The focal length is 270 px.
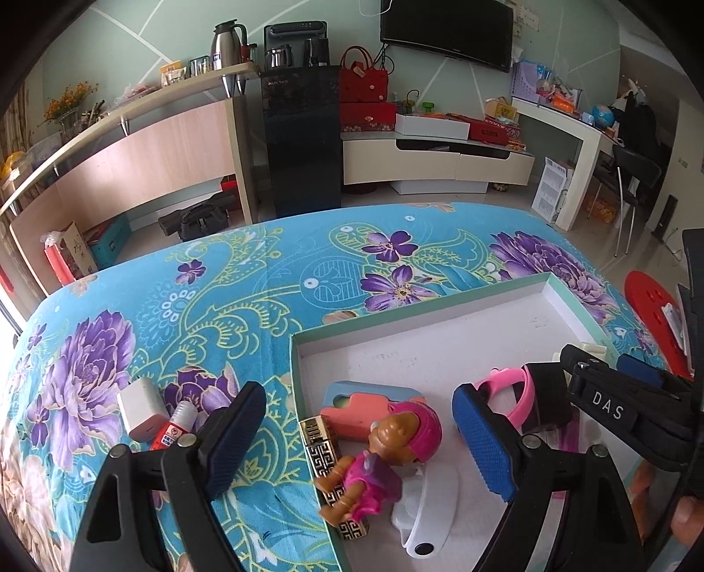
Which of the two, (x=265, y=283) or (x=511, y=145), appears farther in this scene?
(x=511, y=145)

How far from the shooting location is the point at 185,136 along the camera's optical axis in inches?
34.67

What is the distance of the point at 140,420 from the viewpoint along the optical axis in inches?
5.86

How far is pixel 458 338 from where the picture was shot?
233 millimetres

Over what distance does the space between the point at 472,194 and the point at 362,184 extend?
72.2 cm

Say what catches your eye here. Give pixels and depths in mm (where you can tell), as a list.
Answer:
- pink watch (506, 392): 193 mm
- white charger cube (141, 414): 153 mm
- white tray (418, 306): 225 mm
- glue stick (176, 429)
- white clip (423, 506): 106 mm
- gold-patterned block (328, 458): 137 mm

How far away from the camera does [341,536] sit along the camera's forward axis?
0.116 meters

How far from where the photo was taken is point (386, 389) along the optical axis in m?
0.182

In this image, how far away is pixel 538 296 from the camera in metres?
0.268

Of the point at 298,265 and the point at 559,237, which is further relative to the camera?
the point at 559,237

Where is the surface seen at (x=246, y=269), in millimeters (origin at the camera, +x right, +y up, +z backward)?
(-127, 47, -289)

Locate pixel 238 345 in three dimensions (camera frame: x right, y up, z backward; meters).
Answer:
(-0.108, -0.032, -0.228)

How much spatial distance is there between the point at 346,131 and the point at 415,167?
0.400 m

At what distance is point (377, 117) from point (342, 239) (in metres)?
1.223

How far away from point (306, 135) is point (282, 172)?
0.197 m

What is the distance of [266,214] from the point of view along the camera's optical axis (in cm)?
121.8

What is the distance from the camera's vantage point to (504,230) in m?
0.356

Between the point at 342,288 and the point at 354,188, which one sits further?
the point at 354,188
